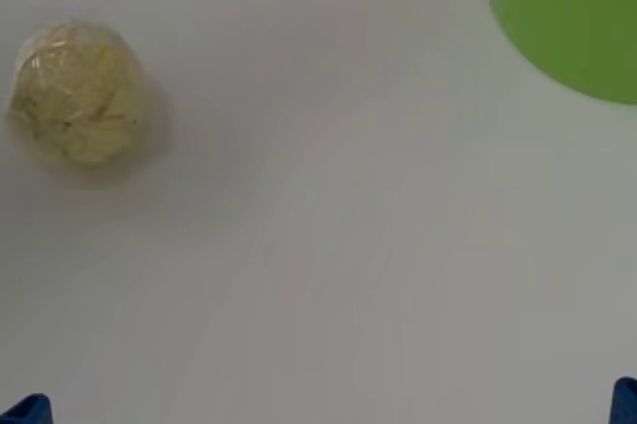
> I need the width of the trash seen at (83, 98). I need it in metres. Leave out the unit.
0.061
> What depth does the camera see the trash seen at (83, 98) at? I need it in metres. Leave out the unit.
0.329
